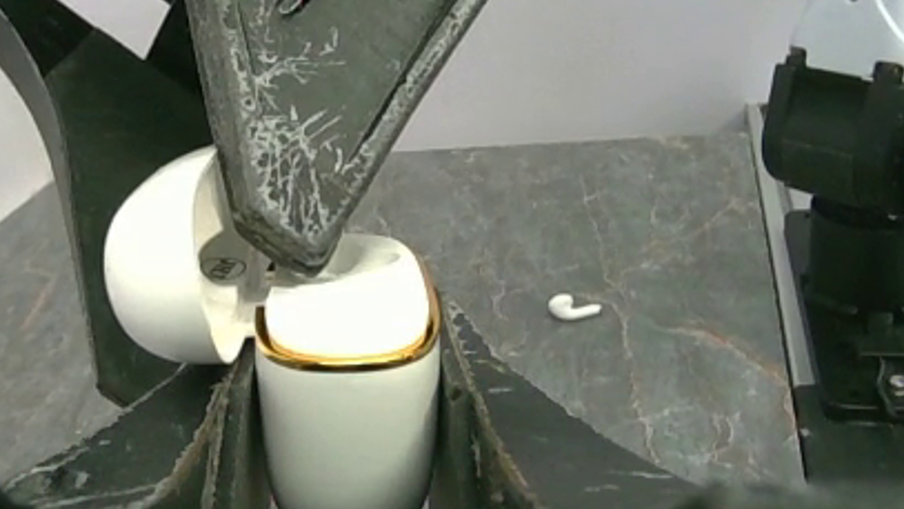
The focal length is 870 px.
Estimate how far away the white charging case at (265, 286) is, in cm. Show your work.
Real size ≈ 5.3 cm
Opposite edges: (165, 168), (429, 480)
Size in pixels = √((429 − 165)² + (480 − 168)²) = 409 px
Depth = focal length × real size ÷ size in pixels = 870 × 5.3 ÷ 409 = 11.3 cm
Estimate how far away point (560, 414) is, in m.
0.095
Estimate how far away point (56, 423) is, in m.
0.555
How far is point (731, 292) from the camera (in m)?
0.537
